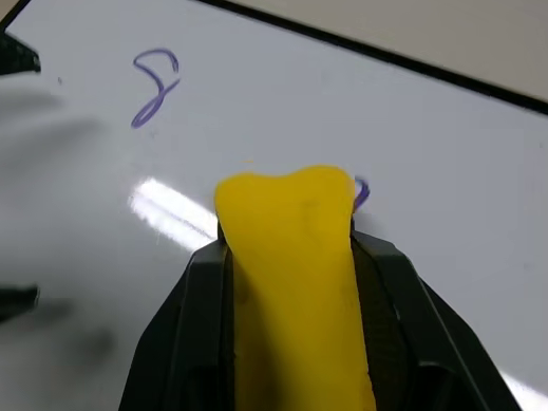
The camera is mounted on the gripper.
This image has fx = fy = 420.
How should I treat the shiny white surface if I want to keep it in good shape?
Wipe it gently with something soft and avoid scraping it with hard or sharp edges.
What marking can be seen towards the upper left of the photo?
There is a hand-drawn purple squiggle that looks like a figure 8.
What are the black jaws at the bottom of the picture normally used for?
They are normally used for gripping and holding objects.
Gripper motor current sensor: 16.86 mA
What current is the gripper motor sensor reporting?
The gripper motor sensor is reporting 16.86 mA.
Say the depth of the spot at (296, 277). Give it in millimetres.
91 millimeters
how about the surface at (211, 310), is it farther than 100 millimeters from the camera
(yes/no)
no
